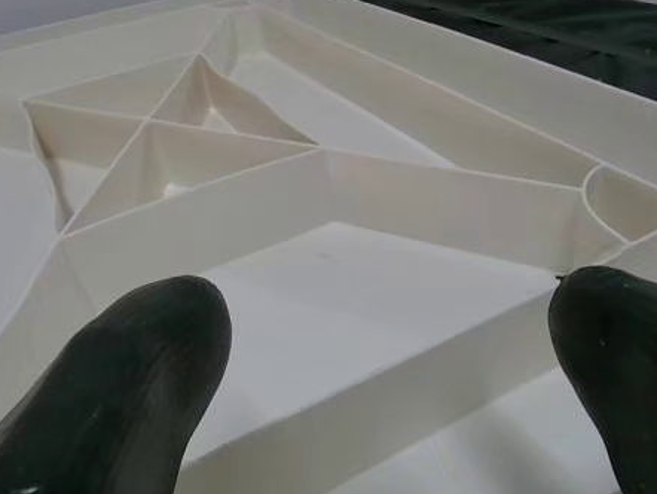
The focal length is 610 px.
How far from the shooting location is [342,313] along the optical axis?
0.617 ft

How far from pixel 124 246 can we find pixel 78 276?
0.055ft

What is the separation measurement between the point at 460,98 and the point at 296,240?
0.097m

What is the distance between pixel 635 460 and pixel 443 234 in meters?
0.137

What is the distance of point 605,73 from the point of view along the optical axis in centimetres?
34.3

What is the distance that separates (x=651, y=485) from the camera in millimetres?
73

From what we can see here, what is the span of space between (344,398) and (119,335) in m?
0.067

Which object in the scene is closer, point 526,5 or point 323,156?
point 323,156

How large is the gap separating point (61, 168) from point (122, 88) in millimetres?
60

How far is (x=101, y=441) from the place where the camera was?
6.0 centimetres

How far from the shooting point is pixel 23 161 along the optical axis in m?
0.302

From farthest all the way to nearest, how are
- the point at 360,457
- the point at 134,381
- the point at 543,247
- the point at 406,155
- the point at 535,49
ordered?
the point at 535,49 → the point at 406,155 → the point at 543,247 → the point at 360,457 → the point at 134,381

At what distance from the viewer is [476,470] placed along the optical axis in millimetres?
138

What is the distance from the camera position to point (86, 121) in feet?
0.921

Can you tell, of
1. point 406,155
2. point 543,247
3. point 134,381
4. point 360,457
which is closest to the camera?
point 134,381

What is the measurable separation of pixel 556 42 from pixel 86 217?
0.332 m

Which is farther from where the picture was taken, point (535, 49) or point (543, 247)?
point (535, 49)

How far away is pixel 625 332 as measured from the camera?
0.263 ft

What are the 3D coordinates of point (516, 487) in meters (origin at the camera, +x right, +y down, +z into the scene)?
(0.042, 0.054, 0.133)

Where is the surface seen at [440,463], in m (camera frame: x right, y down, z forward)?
(0.027, 0.051, 0.141)

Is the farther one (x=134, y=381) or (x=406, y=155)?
(x=406, y=155)

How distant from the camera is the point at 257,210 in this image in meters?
0.216

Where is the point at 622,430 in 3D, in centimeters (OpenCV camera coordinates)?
(4.0, 2.5, 8.0)
